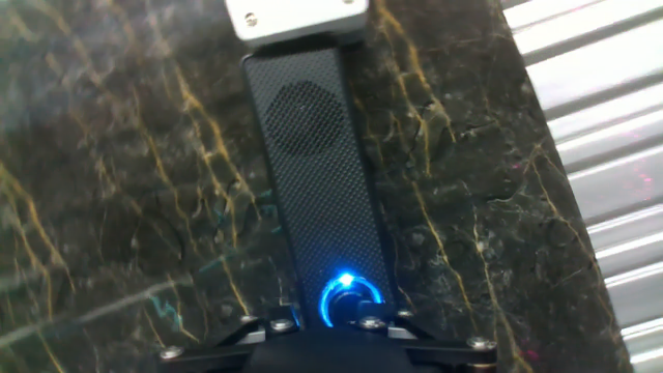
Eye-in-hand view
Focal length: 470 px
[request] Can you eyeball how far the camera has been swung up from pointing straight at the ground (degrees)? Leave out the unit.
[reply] 6
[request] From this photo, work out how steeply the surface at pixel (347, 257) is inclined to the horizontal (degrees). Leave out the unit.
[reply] 0
